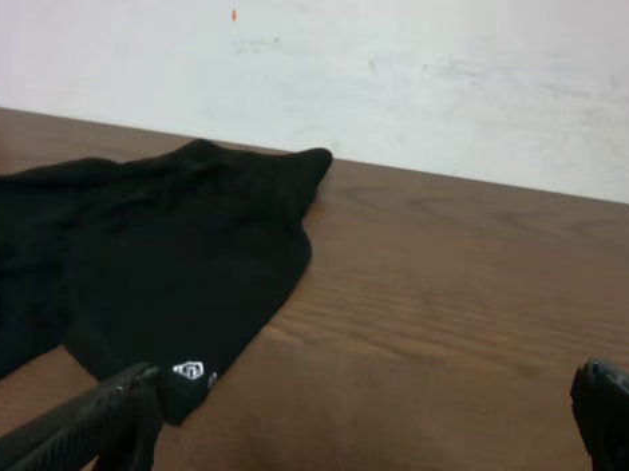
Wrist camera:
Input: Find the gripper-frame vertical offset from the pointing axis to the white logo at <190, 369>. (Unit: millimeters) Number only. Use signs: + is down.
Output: 128
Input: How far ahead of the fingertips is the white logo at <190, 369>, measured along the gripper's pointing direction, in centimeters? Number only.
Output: 14
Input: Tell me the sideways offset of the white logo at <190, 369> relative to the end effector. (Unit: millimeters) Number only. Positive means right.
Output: -114
